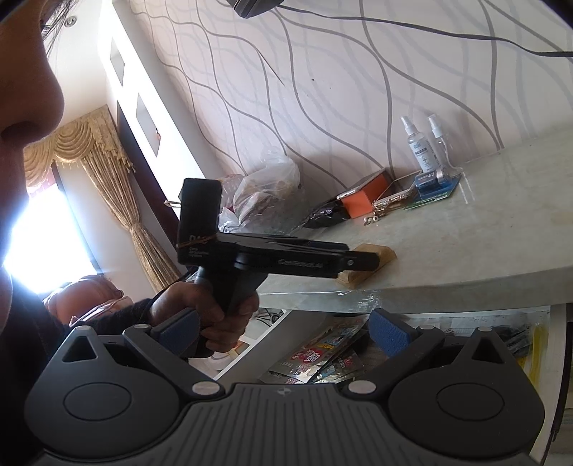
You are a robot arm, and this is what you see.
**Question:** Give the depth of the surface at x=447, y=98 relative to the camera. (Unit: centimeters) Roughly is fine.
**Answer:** approximately 37 cm

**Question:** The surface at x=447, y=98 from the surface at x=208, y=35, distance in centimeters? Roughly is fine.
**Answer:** approximately 77 cm

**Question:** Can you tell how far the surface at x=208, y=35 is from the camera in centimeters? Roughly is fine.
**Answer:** approximately 67 cm

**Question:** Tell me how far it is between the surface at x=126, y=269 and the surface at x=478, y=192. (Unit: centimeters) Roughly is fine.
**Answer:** approximately 271 cm

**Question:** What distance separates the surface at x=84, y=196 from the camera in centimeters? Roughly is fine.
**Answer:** approximately 213 cm

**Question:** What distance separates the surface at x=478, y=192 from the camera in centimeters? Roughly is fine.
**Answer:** approximately 27 cm

